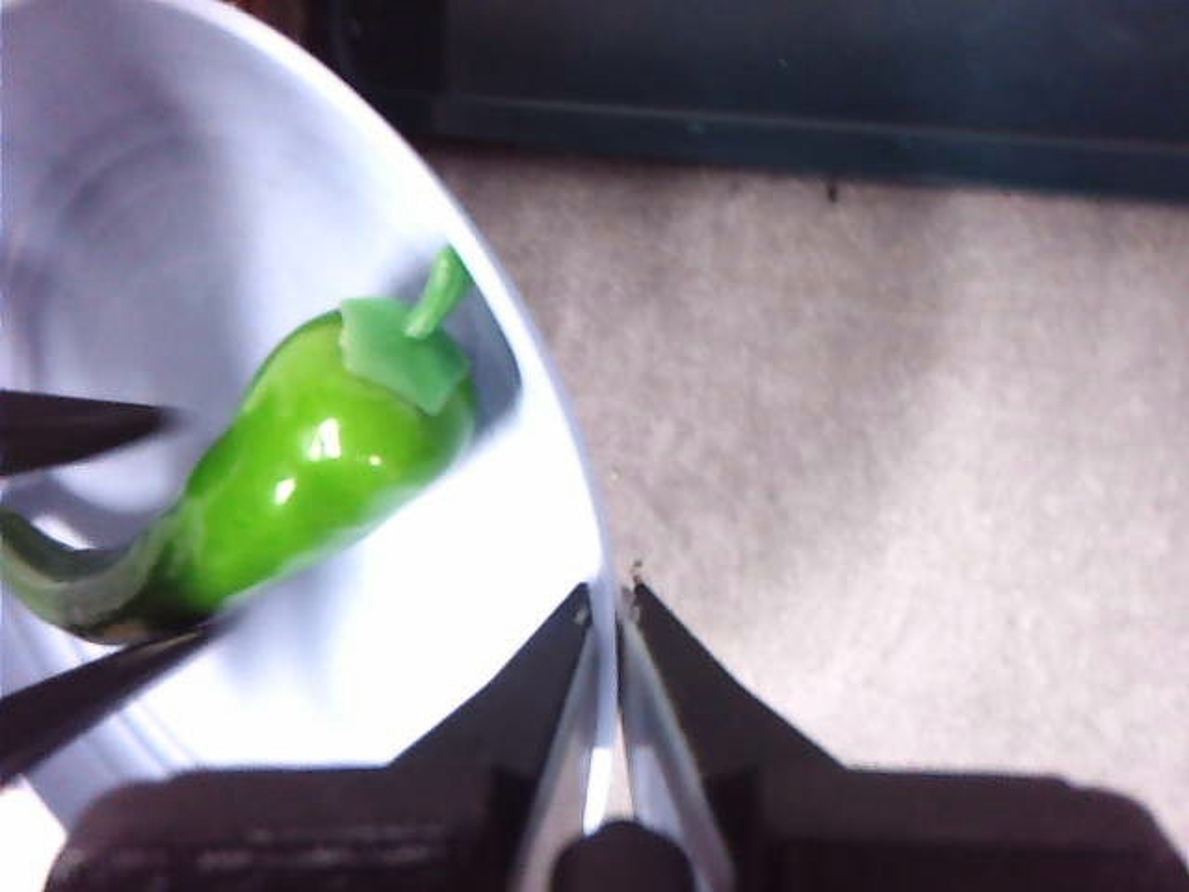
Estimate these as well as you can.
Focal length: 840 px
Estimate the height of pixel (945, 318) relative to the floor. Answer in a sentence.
Its height is 0.0 cm.

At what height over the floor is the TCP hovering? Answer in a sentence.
The drop is 9.8 cm.

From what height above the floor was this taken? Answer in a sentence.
It's 20.1 cm up.

